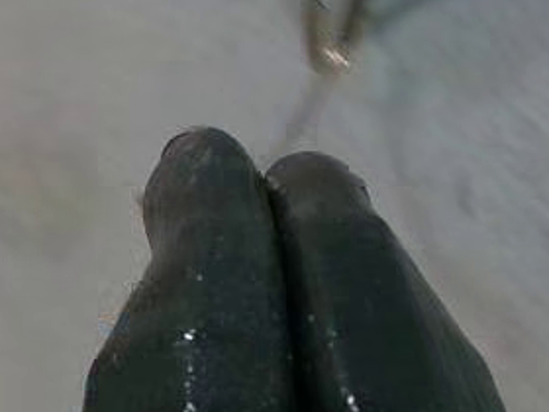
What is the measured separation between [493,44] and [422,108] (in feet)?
0.068

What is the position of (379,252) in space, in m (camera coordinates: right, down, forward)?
(0.009, 0.004, 0.073)

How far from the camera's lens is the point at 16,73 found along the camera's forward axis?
0.931 ft

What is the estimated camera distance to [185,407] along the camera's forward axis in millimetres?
57

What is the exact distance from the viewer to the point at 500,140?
0.513ft

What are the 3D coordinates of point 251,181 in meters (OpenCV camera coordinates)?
(-0.003, -0.003, 0.085)

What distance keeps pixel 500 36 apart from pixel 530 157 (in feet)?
0.078

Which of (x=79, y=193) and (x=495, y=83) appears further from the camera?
(x=79, y=193)

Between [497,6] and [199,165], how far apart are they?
8.9cm

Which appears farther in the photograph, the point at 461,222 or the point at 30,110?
the point at 30,110

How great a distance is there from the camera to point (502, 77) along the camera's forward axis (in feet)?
0.503

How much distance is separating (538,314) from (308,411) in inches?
4.20

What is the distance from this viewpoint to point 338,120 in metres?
0.182

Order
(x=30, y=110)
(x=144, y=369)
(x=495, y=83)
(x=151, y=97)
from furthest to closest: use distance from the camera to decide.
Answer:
(x=30, y=110)
(x=151, y=97)
(x=495, y=83)
(x=144, y=369)

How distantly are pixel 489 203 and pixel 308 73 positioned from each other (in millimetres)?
52

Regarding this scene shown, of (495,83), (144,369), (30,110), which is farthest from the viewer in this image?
(30,110)

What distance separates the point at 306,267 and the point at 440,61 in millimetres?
101

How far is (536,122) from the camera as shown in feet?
0.495

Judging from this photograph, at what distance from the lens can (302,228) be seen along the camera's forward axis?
76mm

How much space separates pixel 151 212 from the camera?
0.286 ft

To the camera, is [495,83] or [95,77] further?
[95,77]

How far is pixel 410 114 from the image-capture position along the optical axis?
6.64 inches

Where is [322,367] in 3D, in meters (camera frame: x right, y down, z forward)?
(0.004, 0.012, 0.063)
